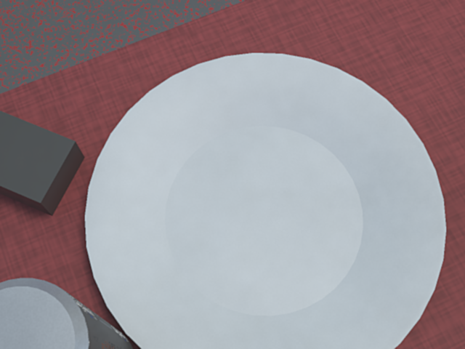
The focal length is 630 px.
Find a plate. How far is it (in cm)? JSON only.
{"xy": [265, 211], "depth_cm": 38.6}
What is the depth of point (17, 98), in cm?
41.9
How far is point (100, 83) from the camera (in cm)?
42.3
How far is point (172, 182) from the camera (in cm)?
39.3
